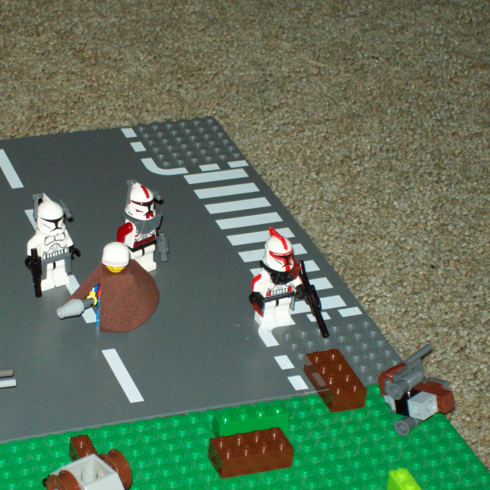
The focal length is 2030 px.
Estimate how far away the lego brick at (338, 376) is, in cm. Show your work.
Opposite edges: (315, 351), (354, 408)
True size ≈ 3.1 cm
Apparent size = √((354 − 315)² + (408 − 351)²) = 69 px
Distance = focal length × true size ÷ apparent size = 2030 × 3.1 ÷ 69 = 91.2 cm
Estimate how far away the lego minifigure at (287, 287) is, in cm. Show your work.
Opposite edges: (269, 227), (327, 337)
True size ≈ 5.7 cm
Apparent size = √((327 − 269)² + (337 − 227)²) = 124 px
Distance = focal length × true size ÷ apparent size = 2030 × 5.7 ÷ 124 = 93.3 cm
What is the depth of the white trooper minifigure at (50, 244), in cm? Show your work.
Opposite edges: (45, 193), (36, 296)
True size ≈ 4.8 cm
Apparent size = √((45 − 36)² + (296 − 193)²) = 103 px
Distance = focal length × true size ÷ apparent size = 2030 × 4.8 ÷ 103 = 94.6 cm
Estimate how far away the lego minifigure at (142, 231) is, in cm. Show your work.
Opposite edges: (135, 180), (147, 271)
True size ≈ 4.4 cm
Apparent size = √((147 − 135)² + (271 − 180)²) = 92 px
Distance = focal length × true size ÷ apparent size = 2030 × 4.4 ÷ 92 = 97.1 cm
